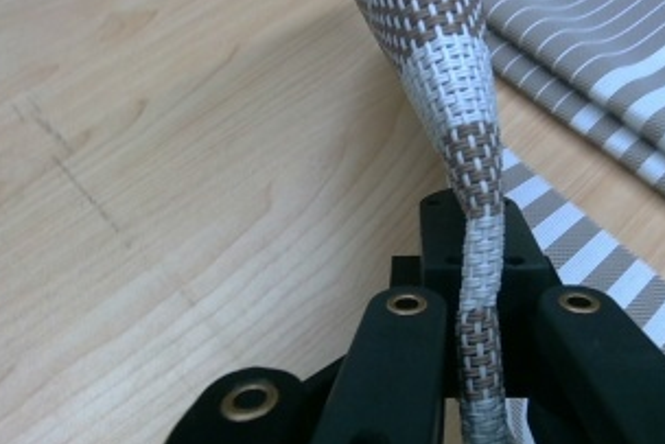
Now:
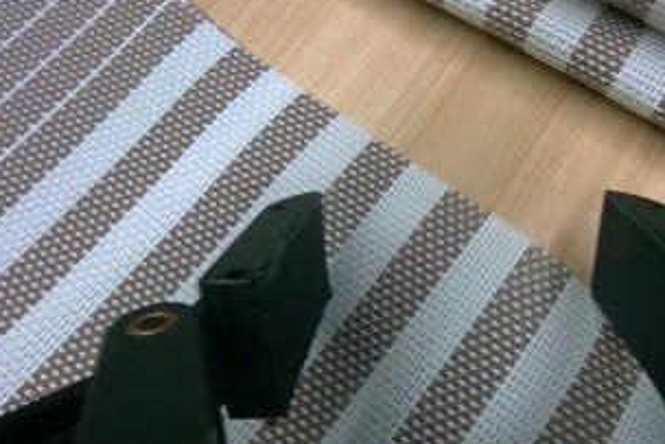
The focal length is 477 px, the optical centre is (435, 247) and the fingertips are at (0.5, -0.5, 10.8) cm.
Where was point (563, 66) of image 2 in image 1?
[653, 184]
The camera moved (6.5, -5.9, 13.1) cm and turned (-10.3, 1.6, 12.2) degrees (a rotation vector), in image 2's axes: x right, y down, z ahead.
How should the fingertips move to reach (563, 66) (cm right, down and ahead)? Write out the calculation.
In image 1: (653, 184)
Lens distortion: small
Corrected for the turn = (653, 184) rotated by (10.3, -1.6, -12.2) degrees = (619, 50)
Parallax in x = 619 - 563 = 56 px
Pixels from centre = 619 - 435 = 184 px
Depth = (focal length × move right - pixels from centre × move ahead) / parallax = (477 × 6.5 - 184 × 13.1) / 56 = (3100.5 - 2410.4) / 56 = 690.1 / 56 = 12.3 cm
Right of the camera = (x - centre x) × depth / focal length = (563 - 435) × 12.3 / 477 = 3.3 cm
Down from the camera = (y - centre y) × depth / focal length = (66 - 247) × 12.3 / 477 = -4.7 cm
From the fingertips = (right, down, depth) - fingertips = (3.3, -4.7, 12.3) - (0.5, -0.5, 10.8) = (2.8, -4.2, 1.5) cm
Between the fingers? no
